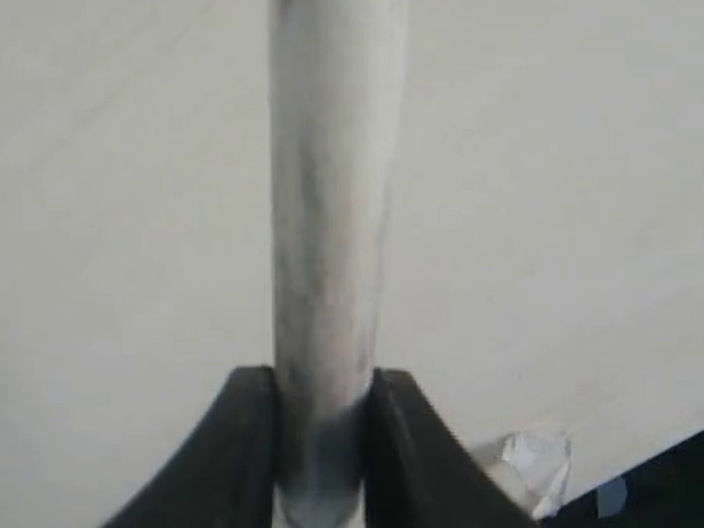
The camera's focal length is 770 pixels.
Give me the range from the camera to the surface at (431,3). Use centimetres. approx. 18.0 cm
What's the distance from my viewpoint to the surface at (403,310)? Use centimetres. approx. 22.3 cm
How far does the surface at (506,40) lie from the point of view of this shot? Use centimetres. approx. 18.7 cm
Which of the two, the surface at (659,447) or the surface at (530,109), is further from the camera? the surface at (659,447)
If I'm looking through this camera, how far away is the surface at (498,190)? Use centimetres. approx. 20.8 cm
